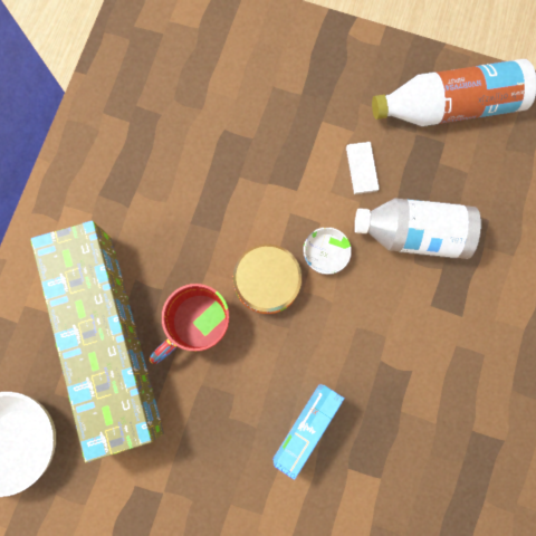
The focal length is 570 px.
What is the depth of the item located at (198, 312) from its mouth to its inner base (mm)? 56
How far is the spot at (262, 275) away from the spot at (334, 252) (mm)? 105
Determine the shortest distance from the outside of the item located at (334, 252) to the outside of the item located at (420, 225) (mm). 13
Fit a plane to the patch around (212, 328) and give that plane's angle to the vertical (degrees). 90
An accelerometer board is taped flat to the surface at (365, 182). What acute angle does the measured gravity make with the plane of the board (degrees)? 90
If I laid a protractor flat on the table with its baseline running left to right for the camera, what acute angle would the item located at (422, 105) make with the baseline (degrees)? 10
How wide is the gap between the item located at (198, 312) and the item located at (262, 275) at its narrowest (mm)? 19
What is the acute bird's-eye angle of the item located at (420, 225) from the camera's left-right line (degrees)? 6
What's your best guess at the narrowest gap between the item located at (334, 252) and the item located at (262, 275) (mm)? 12
